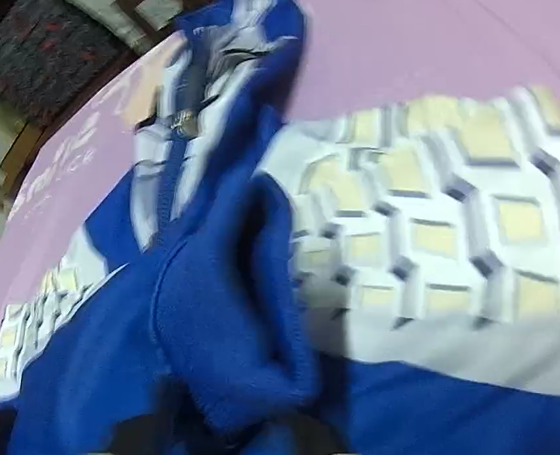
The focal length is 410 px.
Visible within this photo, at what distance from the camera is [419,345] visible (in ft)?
0.37

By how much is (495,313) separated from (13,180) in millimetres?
1515

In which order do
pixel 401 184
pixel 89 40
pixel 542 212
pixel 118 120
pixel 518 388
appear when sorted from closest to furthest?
pixel 518 388, pixel 542 212, pixel 401 184, pixel 118 120, pixel 89 40

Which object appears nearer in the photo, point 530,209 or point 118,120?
point 530,209

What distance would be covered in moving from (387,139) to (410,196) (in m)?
0.04

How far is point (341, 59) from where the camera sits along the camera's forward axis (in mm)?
252

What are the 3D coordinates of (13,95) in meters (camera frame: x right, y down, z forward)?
(-0.969, -0.545, 1.239)

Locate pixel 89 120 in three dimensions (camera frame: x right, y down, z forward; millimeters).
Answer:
(-256, -157, 505)

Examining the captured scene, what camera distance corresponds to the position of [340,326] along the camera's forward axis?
13.3 centimetres

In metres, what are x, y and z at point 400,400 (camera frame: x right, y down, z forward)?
(0.036, 0.047, 0.105)

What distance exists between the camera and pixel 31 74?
1.19m

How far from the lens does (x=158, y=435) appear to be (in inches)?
3.25

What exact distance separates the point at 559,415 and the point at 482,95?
144 millimetres

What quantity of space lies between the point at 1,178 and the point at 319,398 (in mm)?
1475

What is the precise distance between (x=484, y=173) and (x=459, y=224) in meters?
0.02

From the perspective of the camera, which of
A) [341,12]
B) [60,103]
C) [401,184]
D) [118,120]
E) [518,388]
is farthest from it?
[60,103]

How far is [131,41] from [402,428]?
1.17 m

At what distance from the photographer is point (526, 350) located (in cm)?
9.2

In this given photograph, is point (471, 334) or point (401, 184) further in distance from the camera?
point (401, 184)

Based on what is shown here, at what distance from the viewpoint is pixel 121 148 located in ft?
1.27

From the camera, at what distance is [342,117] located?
19.5 centimetres

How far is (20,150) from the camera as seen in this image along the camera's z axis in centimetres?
128.3

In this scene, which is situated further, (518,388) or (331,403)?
(331,403)
